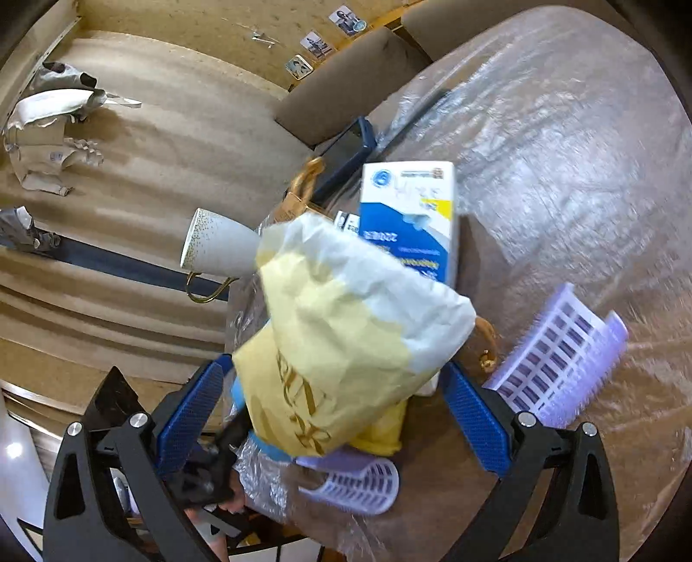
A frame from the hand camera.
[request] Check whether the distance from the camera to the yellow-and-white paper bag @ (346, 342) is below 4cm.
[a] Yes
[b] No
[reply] [b] No
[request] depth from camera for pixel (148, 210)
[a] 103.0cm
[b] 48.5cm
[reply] [a] 103.0cm
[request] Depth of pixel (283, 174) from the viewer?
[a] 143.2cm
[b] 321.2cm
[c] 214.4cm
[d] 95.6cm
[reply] [a] 143.2cm
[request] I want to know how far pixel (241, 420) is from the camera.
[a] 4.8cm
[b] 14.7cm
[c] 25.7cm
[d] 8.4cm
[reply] [b] 14.7cm
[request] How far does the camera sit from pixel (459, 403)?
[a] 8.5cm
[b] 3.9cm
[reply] [a] 8.5cm
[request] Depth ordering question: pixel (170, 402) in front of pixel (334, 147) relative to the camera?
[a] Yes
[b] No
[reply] [a] Yes
